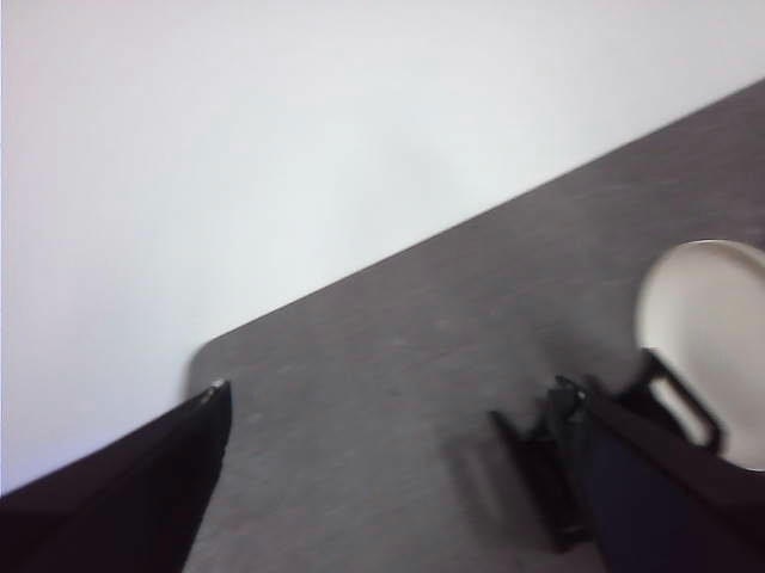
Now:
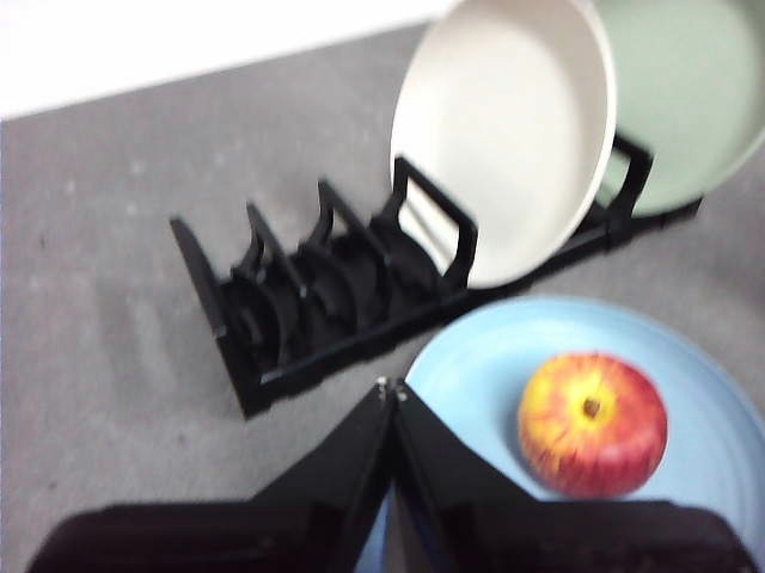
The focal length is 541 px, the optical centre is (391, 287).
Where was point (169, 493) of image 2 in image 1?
out of view
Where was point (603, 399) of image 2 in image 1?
out of view
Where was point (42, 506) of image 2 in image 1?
out of view
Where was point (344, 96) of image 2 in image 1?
[589, 234]
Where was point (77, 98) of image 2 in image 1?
[386, 256]
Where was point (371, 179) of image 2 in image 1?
[623, 329]
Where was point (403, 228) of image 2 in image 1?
[659, 394]
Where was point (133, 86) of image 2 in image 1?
[421, 240]
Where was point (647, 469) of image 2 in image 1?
out of view
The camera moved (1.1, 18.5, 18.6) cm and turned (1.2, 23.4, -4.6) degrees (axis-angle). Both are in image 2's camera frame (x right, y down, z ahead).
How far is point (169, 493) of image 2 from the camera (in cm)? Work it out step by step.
Match in image 1: out of view, so can't triangulate
Depth by eye ≈ 30.9 cm
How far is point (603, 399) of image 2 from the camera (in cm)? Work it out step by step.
Match in image 1: out of view, so can't triangulate
Depth by eye ≈ 27.6 cm
